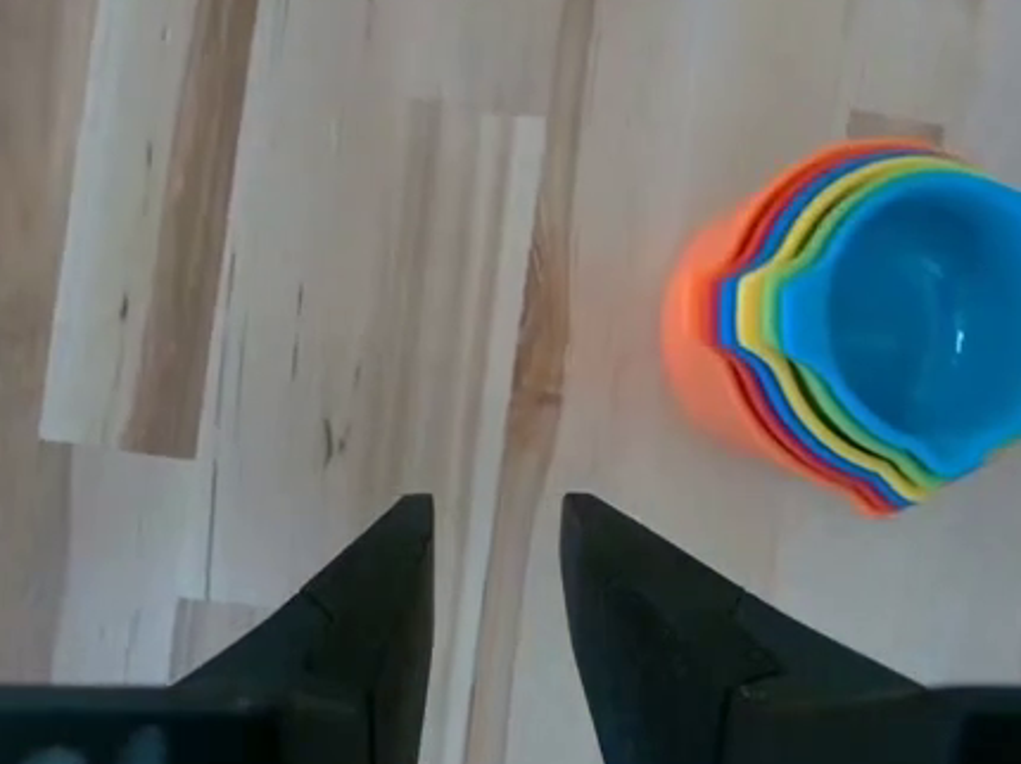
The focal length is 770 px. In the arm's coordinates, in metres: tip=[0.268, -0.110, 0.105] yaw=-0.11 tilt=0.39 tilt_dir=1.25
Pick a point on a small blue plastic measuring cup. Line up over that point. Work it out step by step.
Small blue plastic measuring cup: at (988, 307)
Spot straight below the gripper: (439, 476)
Error right in the picture ≈ 0.126 m
Error up in the picture ≈ 0.043 m
Picture right, in the arm's axes = (cos(yaw), sin(yaw)) = (cos(-0.11), sin(-0.11)) = (0.994, -0.110)
Picture up, in the arm's axes = (-sin(yaw), cos(yaw)) = (0.110, 0.994)
Move = error right × picture right + error up × picture up = 0.126 × (0.994, -0.110) + 0.043 × (0.110, 0.994) = (0.130, 0.029) m
New position = tip + move = (0.268, -0.110) + (0.130, 0.029) = (0.398, -0.081) m
Length of the move = √(0.130² + 0.029²) = 0.133 m
Lined up already (within 0.02 m)? 0.133 ≥ 0.02, so no
